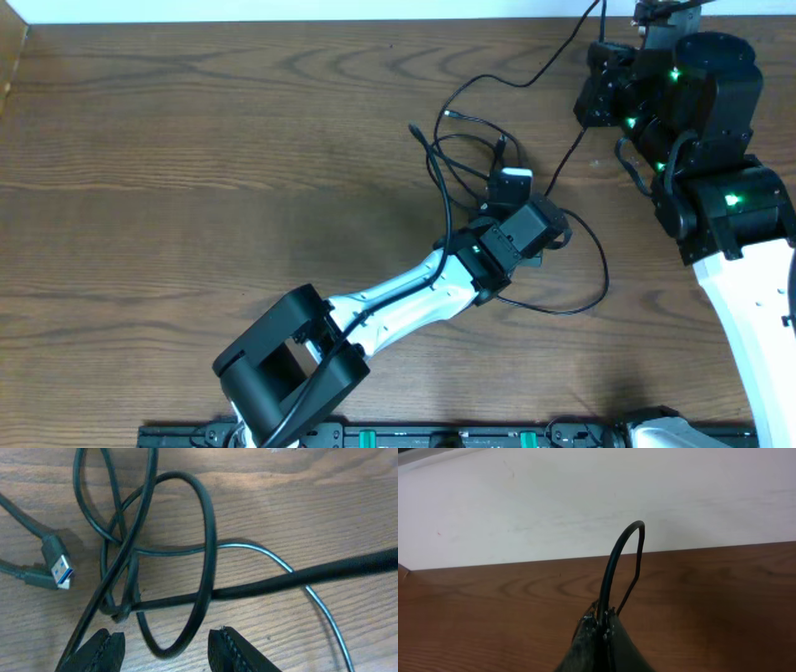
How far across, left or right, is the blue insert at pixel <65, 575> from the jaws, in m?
0.062 metres to the left
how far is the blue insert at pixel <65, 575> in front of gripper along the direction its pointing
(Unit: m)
0.064 metres
